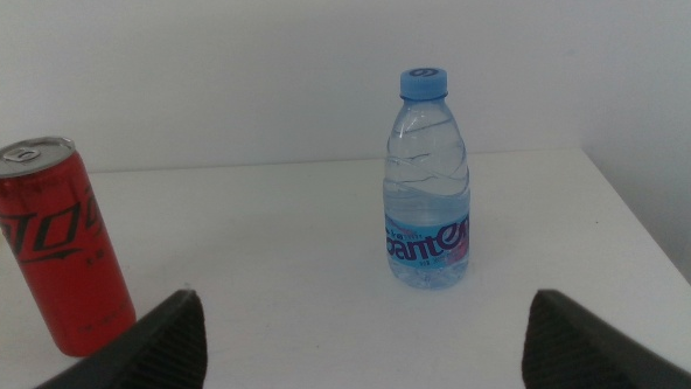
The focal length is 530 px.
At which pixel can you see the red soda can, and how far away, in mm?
[58,247], 323 mm

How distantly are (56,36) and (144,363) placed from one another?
2.009 feet

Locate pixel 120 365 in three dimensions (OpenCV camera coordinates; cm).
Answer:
(-3.6, 2.7, 8.3)

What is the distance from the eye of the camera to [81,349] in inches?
14.28

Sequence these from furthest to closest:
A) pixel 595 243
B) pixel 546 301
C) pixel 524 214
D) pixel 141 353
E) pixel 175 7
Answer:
pixel 175 7, pixel 524 214, pixel 595 243, pixel 546 301, pixel 141 353

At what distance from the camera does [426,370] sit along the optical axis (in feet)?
1.087

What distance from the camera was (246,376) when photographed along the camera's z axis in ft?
1.105

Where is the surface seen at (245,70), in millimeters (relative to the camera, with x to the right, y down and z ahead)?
(-113, -140, 593)

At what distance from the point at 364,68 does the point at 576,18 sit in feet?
0.730

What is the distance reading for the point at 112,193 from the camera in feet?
1.991

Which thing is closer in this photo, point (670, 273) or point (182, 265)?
point (670, 273)

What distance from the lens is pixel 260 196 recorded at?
0.569m

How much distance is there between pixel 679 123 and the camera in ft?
1.967

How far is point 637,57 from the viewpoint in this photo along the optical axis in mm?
569

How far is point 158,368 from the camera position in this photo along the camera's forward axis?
92 mm

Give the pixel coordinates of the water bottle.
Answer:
(427, 183)

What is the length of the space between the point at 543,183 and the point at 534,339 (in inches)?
18.35

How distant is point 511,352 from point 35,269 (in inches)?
11.99

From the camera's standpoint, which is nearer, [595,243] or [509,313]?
[509,313]
